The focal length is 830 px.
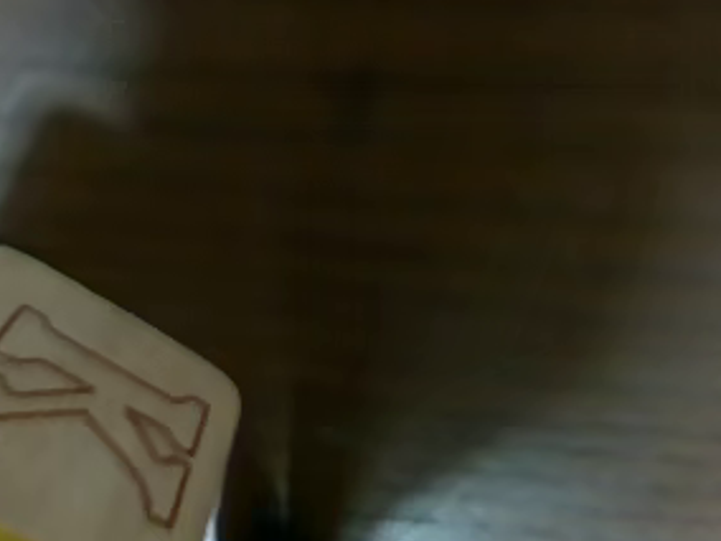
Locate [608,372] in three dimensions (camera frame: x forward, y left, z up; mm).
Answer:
(81, -23, -10)

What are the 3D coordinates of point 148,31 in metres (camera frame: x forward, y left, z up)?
(0.067, 0.018, 0.020)

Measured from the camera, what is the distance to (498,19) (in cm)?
6.7

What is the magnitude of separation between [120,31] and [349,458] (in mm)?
48

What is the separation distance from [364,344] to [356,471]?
16 millimetres

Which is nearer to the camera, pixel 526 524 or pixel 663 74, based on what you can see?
pixel 663 74

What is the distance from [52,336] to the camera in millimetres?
72

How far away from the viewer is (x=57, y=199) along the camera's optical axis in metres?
0.074

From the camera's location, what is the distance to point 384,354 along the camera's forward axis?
80mm

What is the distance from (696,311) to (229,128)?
4.4 cm

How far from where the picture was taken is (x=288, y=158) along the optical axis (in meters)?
0.072

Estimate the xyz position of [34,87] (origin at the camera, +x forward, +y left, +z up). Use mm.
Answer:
(69, 28, 16)

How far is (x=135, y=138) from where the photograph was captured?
0.071 m

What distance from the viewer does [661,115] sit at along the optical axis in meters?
0.070

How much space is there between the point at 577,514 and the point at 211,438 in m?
0.040

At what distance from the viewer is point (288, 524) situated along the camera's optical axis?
0.091 metres

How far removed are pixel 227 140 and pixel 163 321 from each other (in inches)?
0.77

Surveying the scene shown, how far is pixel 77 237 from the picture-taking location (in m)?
0.076
